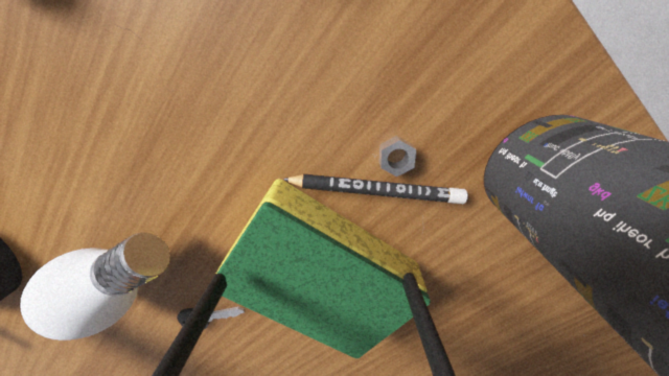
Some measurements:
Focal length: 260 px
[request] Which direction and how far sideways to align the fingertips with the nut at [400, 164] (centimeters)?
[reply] 4.2 cm right
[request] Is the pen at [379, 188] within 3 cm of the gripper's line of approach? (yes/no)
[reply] no
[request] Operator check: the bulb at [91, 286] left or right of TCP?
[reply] left
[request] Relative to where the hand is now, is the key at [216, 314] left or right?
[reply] left
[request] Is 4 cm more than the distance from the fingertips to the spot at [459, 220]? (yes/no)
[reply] no
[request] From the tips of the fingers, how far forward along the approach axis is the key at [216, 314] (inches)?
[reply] approx. 1.8 in
